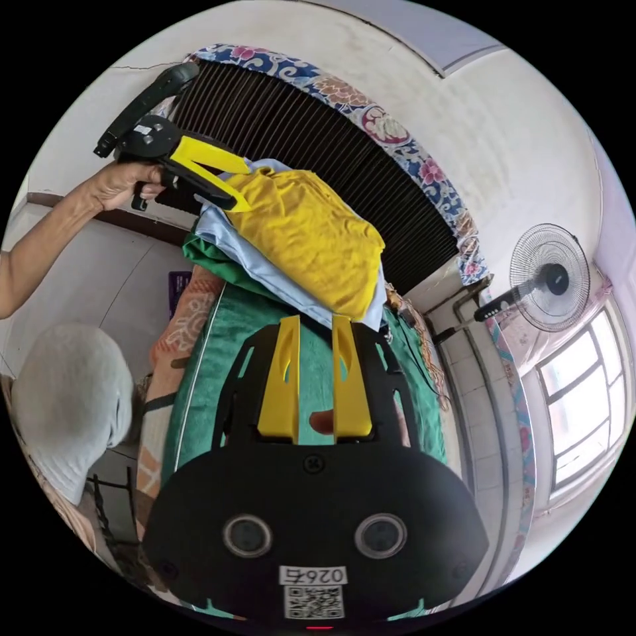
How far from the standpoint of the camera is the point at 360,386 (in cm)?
7.5

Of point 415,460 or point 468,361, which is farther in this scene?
point 468,361

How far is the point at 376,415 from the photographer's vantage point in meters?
0.064

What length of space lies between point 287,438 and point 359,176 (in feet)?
3.386

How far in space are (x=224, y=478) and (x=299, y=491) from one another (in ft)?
0.075

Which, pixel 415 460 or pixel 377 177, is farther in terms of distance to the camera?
pixel 377 177

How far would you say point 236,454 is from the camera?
4.6 cm

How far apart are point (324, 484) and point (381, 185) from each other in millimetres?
1076

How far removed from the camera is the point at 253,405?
0.068 meters

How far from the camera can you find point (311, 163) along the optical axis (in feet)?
2.295

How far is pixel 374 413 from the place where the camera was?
0.065 meters

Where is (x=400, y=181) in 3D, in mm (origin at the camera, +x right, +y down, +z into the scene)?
(404, -709, 739)

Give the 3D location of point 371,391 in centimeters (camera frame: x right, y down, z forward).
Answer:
(2.1, 2.8, 7.3)

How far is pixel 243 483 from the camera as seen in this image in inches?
1.54

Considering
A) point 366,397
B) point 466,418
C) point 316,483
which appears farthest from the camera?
point 466,418

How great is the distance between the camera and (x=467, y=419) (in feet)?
3.505

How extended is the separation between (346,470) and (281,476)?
1.8 centimetres

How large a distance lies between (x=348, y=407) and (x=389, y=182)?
105.6 centimetres

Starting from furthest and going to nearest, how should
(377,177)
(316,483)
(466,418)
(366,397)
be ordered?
(466,418)
(377,177)
(366,397)
(316,483)

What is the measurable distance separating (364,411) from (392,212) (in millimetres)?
1097

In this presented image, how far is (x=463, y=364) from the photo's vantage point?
122.8 centimetres

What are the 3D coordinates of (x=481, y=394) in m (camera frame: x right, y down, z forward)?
(1.213, 0.539, 1.030)
